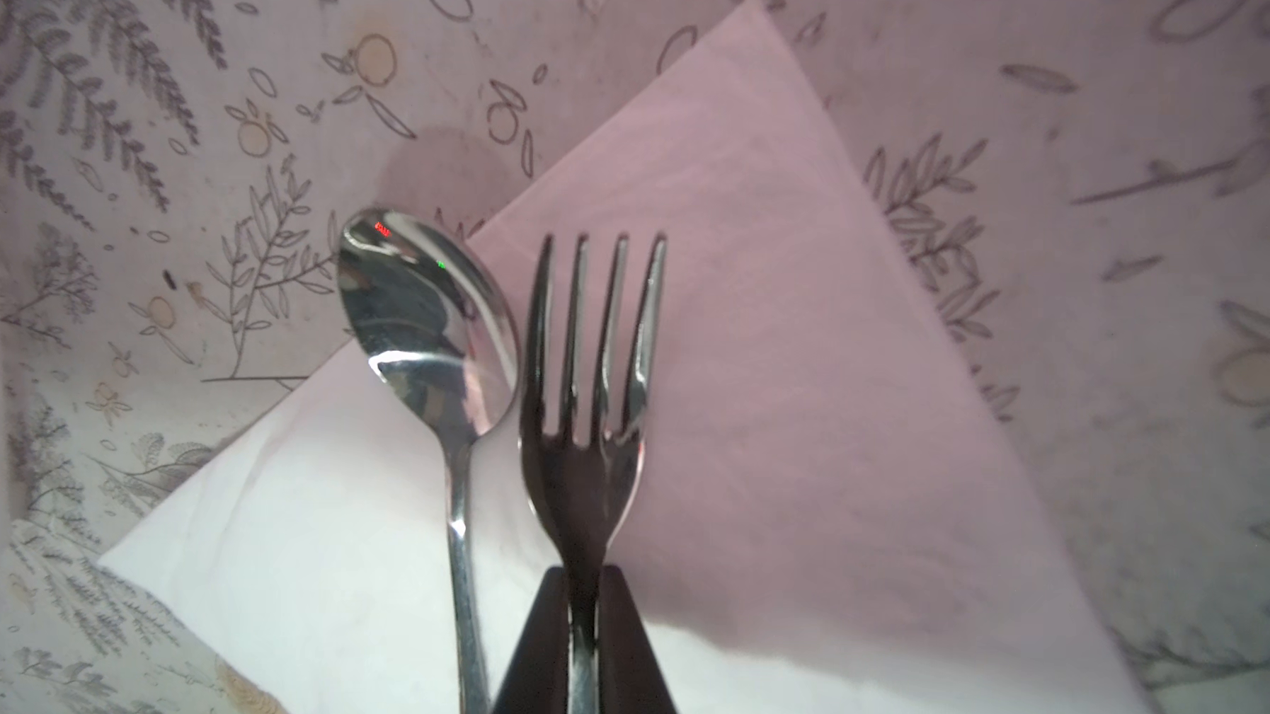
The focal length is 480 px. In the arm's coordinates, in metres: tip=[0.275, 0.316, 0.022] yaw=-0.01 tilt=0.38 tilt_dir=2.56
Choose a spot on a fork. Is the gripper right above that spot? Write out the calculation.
Fork: pixel (584, 492)
Where the gripper would land: (590, 566)
Error right in the image ≈ 0.001 m
Error up in the image ≈ 0.023 m
Image right, in the arm's axes = (cos(yaw), sin(yaw)) = (cos(-0.01), sin(-0.01)) = (1.000, -0.010)
Image up, in the arm's axes = (-sin(yaw), cos(yaw)) = (0.010, 1.000)
Move = error right × image right + error up × image up = 0.001 × (1.000, -0.010) + 0.023 × (0.010, 1.000) = (0.001, 0.023) m
Goal = tip + move = (0.275, 0.316) + (0.001, 0.023) = (0.276, 0.339) m
Length of the move = √(0.001² + 0.023²) = 0.023 m
Lined up (within 0.02 m)? 0.023 ≥ 0.02, so no
